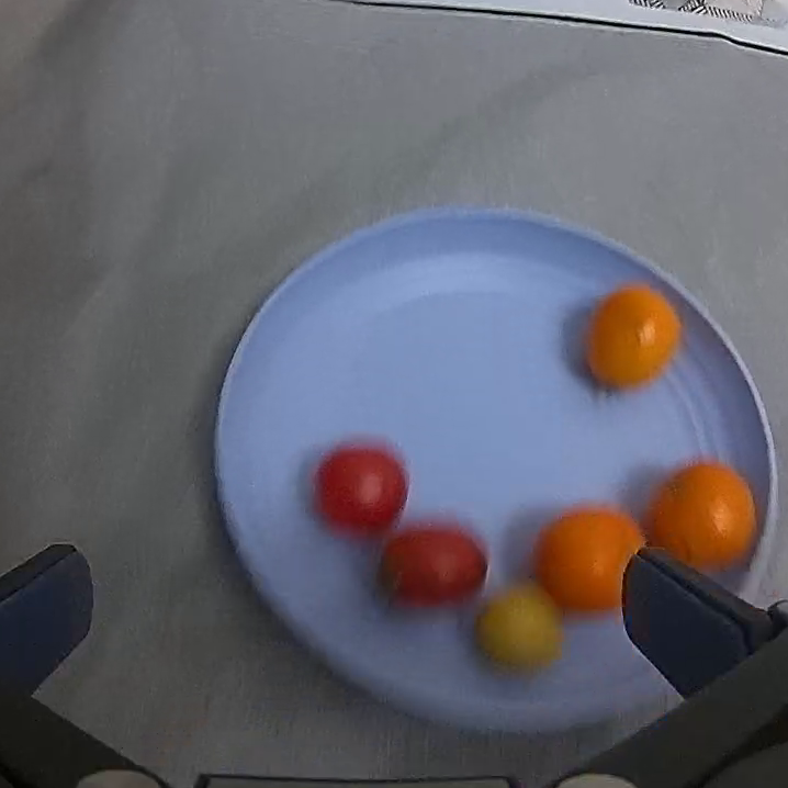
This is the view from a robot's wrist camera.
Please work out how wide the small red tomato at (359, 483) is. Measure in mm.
30 millimetres
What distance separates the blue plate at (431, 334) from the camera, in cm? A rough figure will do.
31 centimetres
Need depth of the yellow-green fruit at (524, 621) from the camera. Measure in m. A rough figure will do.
0.24 metres
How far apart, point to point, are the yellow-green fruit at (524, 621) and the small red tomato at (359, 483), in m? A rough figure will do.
0.07 metres
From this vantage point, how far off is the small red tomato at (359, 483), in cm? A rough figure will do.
26 centimetres
